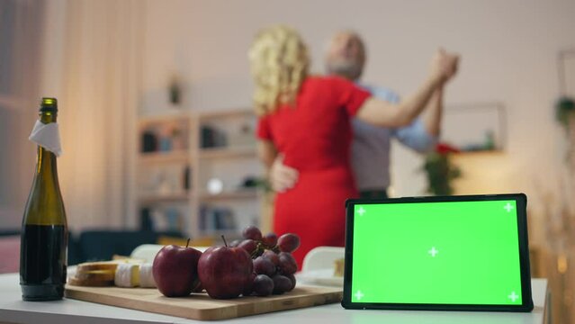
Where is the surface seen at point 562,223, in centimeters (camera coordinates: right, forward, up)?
(206, 479, -46)

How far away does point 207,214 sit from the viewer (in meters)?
6.00

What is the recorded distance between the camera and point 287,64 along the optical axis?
2365 mm

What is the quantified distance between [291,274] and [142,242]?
370 centimetres

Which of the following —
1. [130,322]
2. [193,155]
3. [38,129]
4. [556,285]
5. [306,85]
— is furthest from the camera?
[193,155]

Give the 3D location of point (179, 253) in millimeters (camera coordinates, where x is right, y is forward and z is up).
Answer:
(-155, 923, -131)

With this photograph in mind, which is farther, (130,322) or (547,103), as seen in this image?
(547,103)

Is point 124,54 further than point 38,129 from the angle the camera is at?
Yes

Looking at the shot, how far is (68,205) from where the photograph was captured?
5.41 metres

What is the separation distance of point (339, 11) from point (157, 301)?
211 inches

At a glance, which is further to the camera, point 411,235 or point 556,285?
point 556,285

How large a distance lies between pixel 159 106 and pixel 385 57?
2.42 meters

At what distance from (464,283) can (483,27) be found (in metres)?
4.83

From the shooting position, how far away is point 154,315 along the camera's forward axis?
0.83 meters

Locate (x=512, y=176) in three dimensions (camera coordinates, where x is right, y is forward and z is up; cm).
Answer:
(176, 502, -12)

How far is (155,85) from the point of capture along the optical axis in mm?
6680

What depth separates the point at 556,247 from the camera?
4.80m

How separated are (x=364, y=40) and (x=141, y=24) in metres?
2.45

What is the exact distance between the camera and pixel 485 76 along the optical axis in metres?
5.22

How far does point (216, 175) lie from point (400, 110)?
4277 millimetres

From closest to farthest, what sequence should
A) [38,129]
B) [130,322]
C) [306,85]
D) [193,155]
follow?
[130,322]
[38,129]
[306,85]
[193,155]

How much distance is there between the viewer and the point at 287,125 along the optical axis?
92.4 inches

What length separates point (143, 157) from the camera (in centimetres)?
642
